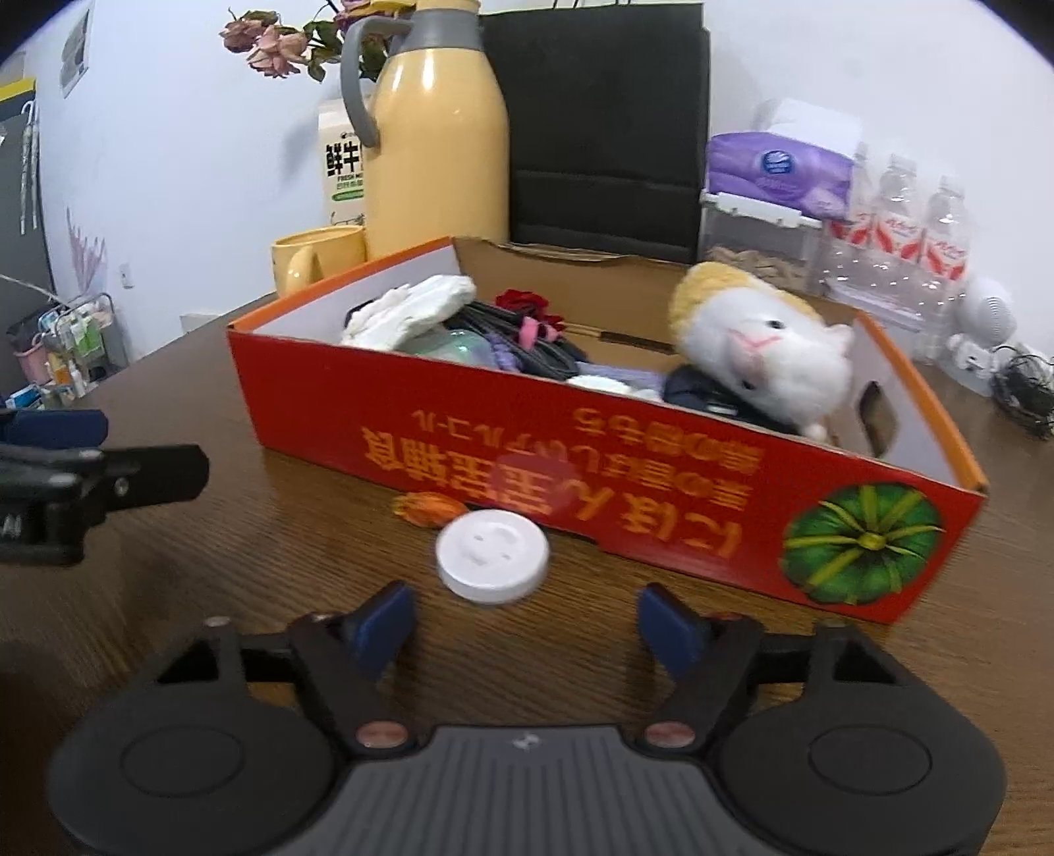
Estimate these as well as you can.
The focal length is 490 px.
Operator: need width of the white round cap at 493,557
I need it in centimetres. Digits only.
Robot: 4.1
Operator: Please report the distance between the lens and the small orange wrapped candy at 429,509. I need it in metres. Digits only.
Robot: 0.192
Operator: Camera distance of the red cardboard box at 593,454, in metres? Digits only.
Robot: 0.158
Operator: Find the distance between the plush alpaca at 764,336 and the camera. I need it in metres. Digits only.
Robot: 0.165
